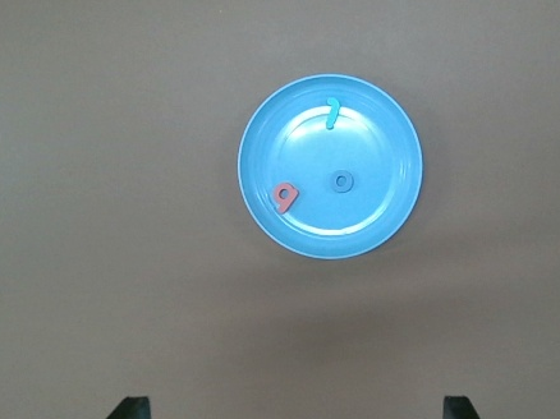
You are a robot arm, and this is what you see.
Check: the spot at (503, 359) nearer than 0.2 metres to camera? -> No
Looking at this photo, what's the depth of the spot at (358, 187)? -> That's 0.544 metres.
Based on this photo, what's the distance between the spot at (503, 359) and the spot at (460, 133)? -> I'd say 0.269 metres.
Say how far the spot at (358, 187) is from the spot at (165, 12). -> Somewhere around 0.284 metres.
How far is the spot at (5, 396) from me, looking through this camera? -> About 0.648 metres.
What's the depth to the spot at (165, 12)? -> Approximately 0.556 metres.
